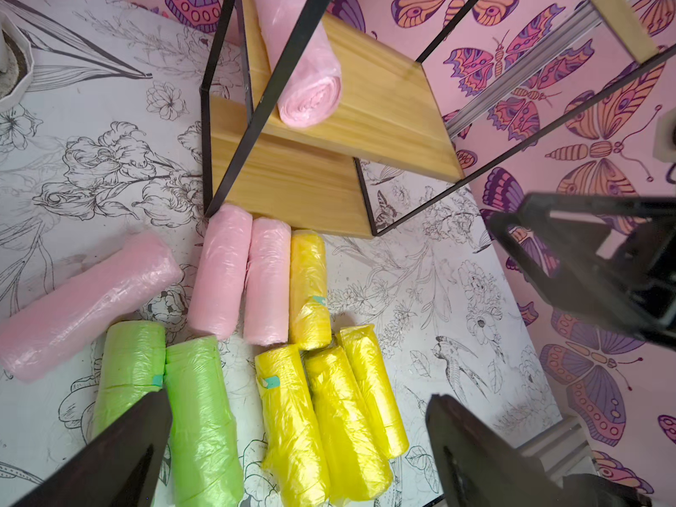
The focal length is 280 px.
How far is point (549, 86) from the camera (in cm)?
67.2
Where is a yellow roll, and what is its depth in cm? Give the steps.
Pixel: (295, 456)
Endpoints: (266, 434), (317, 422)
Size in pixels = sqrt((317 - 266)^2 + (434 - 422)^2) = 52 px
Real size ≈ 5.1 cm
Distance from the camera = focal length * real size / size in pixels = 280 * 5.1 / 52 = 27.5 cm
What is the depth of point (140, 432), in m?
0.080
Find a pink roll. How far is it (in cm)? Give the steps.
Pixel: (34, 340)
Endpoints: (68, 280), (102, 332)
Size in pixels = sqrt((102 - 68)^2 + (332 - 280)^2) = 62 px
Real size ≈ 5.0 cm
Distance from the camera = focal length * real size / size in pixels = 280 * 5.0 / 62 = 22.6 cm
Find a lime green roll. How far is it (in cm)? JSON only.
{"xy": [132, 370], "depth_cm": 22.9}
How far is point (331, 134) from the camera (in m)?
0.257
